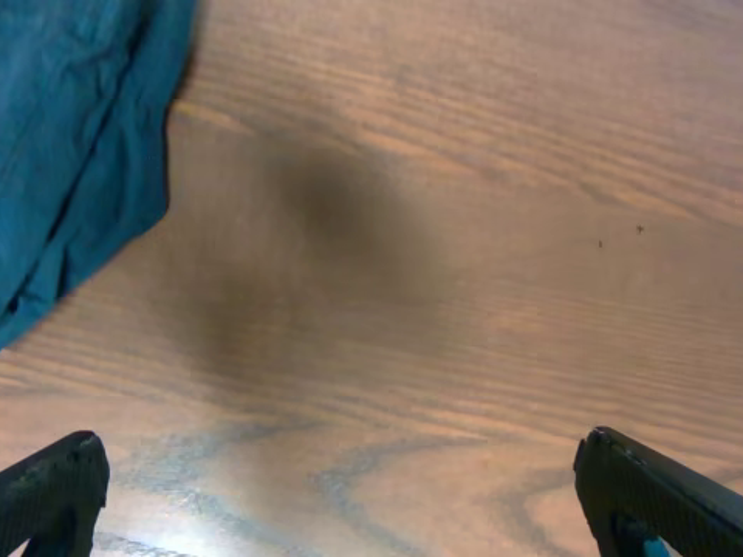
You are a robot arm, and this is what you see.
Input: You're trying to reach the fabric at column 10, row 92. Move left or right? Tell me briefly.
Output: Going by the photo, left.
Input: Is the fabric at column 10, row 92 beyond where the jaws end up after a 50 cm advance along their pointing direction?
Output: Nope.
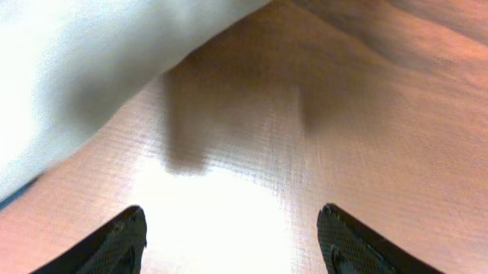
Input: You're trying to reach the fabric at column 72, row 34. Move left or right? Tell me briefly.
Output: Going by the photo, left.
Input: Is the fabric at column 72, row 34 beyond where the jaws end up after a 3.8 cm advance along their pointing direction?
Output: Yep.
